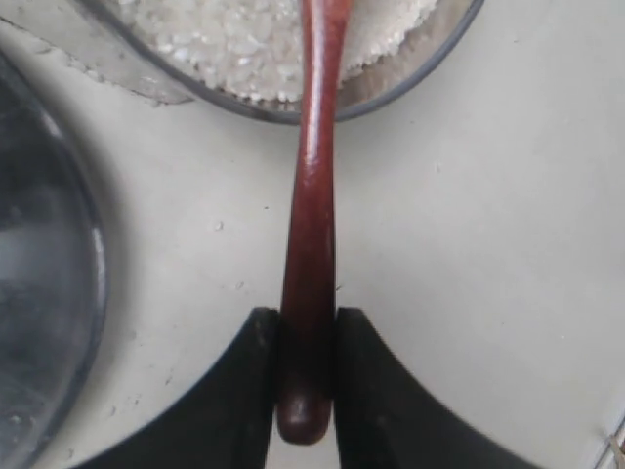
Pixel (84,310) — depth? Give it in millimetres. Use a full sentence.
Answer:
From the lens, pixel (84,310) is about 162mm away.
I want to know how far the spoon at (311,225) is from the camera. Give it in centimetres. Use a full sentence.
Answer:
The camera is separated from the spoon at (311,225) by 10.6cm.
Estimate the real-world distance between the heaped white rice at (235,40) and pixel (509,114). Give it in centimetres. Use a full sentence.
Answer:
Between the heaped white rice at (235,40) and pixel (509,114), the distance is 20.8cm.
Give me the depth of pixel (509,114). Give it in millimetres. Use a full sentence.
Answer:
The distance between the lens and pixel (509,114) is 274mm.
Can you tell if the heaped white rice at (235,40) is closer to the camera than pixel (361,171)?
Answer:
Yes
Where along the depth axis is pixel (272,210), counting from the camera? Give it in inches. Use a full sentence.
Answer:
The depth of pixel (272,210) is 8.1in.
